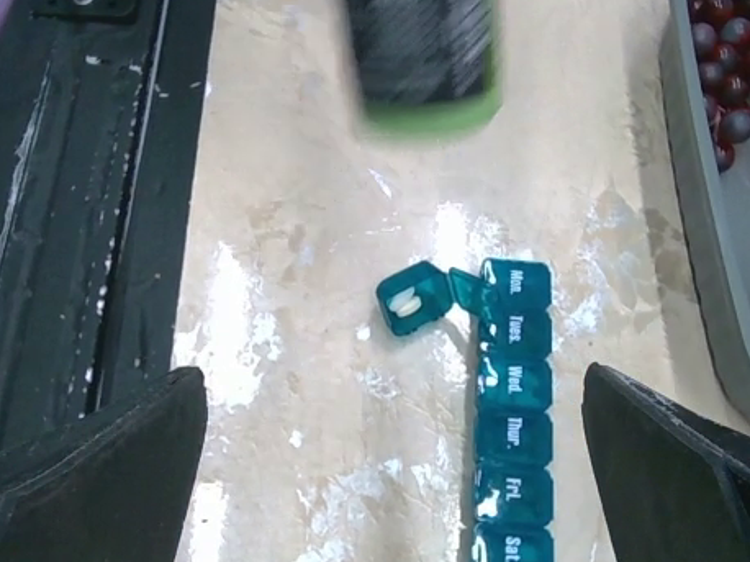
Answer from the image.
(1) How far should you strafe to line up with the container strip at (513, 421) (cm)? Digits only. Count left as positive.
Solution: -6.0
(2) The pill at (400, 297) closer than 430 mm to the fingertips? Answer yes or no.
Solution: Yes
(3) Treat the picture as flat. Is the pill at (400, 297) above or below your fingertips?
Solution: Above
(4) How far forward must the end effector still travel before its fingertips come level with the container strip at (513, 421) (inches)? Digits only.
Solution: 3.3
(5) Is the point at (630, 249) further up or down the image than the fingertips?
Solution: Up
